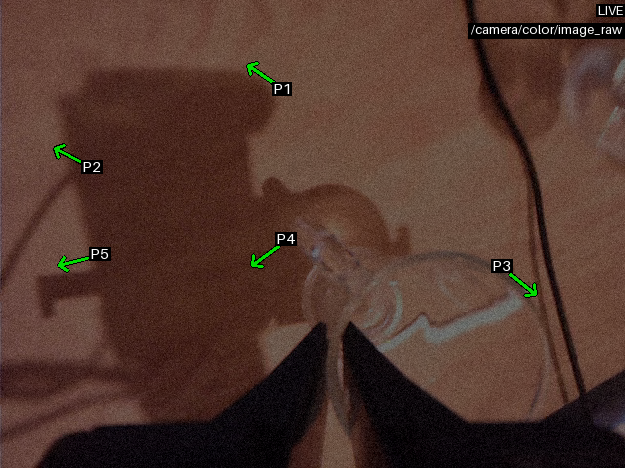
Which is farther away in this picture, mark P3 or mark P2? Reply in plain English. Mark P3 is the more distant one.
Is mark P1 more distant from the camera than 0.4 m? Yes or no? no
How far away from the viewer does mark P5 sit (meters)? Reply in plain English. Approximately 0.209 m.
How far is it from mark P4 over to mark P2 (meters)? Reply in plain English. Close to 0.108 m.
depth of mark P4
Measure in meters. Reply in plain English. Maybe 0.230 m.
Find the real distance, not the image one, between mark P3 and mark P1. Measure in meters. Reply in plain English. 0.212 m or so.
